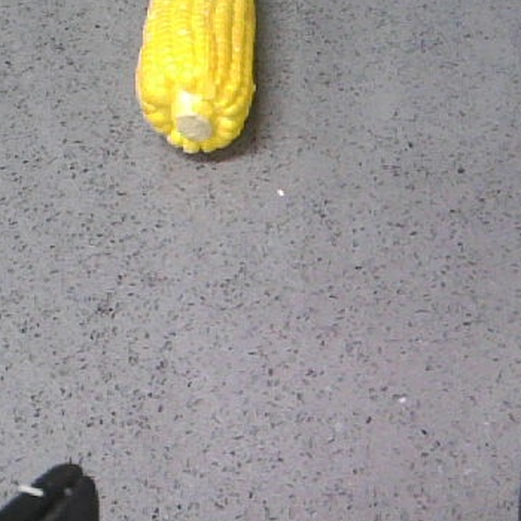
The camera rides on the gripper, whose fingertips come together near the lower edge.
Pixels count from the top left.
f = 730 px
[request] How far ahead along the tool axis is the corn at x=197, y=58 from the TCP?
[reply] 226 mm
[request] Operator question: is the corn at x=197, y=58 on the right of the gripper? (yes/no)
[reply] no
